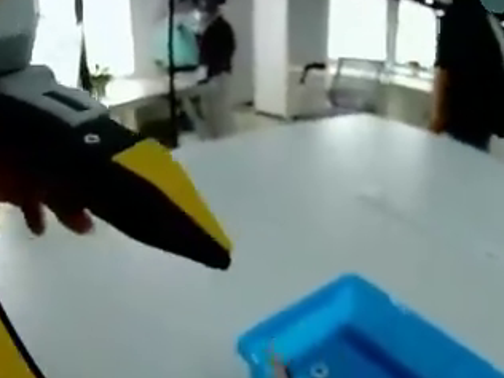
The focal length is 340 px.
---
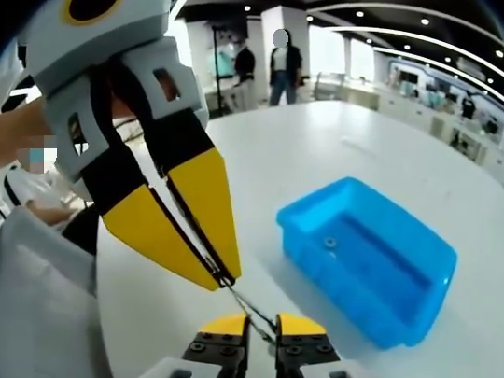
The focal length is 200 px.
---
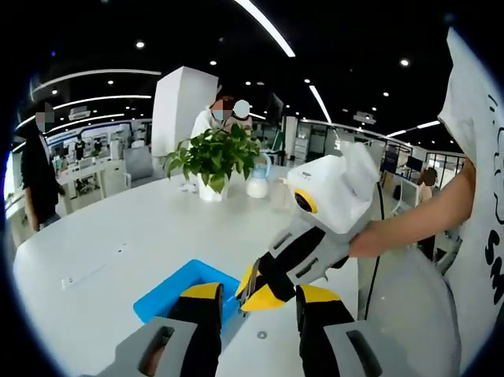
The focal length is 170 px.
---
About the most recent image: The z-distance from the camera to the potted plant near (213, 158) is 55.5 cm.
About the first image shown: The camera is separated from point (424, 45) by 444.1 cm.
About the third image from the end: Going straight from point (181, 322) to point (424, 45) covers 549.7 cm.
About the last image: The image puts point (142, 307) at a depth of 18.1 cm.
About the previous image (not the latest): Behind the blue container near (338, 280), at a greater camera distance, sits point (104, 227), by 13.4 cm.
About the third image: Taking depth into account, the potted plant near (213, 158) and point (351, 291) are 58.1 cm apart.
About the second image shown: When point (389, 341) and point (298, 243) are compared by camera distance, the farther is point (298, 243).
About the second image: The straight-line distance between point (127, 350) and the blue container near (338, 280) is 22.6 cm.
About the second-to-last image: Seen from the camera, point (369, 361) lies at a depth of 9.8 cm.
